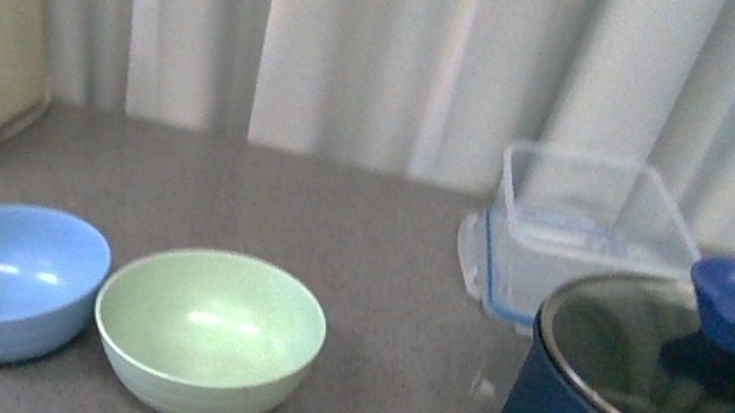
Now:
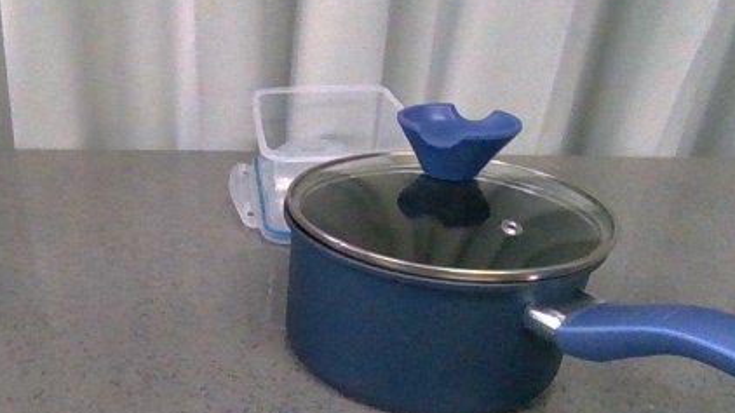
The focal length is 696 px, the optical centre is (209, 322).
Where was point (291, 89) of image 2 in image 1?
[547, 145]
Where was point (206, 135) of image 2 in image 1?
[439, 167]
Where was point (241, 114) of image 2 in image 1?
[483, 155]
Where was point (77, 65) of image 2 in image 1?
[329, 73]
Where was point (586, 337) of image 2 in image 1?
out of view
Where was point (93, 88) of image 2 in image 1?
[338, 97]
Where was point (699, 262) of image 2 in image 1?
out of view
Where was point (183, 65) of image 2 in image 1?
[437, 94]
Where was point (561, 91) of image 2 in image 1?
out of view
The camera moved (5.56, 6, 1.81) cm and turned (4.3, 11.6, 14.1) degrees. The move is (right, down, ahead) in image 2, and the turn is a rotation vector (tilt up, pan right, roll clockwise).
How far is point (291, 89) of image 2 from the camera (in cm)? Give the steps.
Same point in image 1: (547, 145)
Lens distortion: small
With the camera's turn undone = (547, 145) rotated by (-4.3, -11.6, -14.1) degrees = (342, 155)
Parallax in y = 155 - 89 = 66 px
Pixels from centre = 155 - 322 = -167 px
Depth = (focal length * move down - pixels from centre * move ahead) / parallax = (696 * 6 - (-167) * 1.81) / 66 = (4176 - (-302.27)) / 66 = 4478.27 / 66 = 67.9 cm
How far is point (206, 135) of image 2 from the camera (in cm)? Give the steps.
Same point in image 1: (439, 167)
Lens distortion: small
With the camera's turn undone = (439, 167) rotated by (-4.3, -11.6, -14.1) degrees = (254, 194)
Parallax in y = 194 - 135 = 59 px
Pixels from centre = 194 - 322 = -128 px
Depth = (focal length * move down - pixels from centre * move ahead) / parallax = (696 * 6 - (-128) * 1.81) / 59 = (4176 - (-231.68)) / 59 = 4407.68 / 59 = 74.7 cm
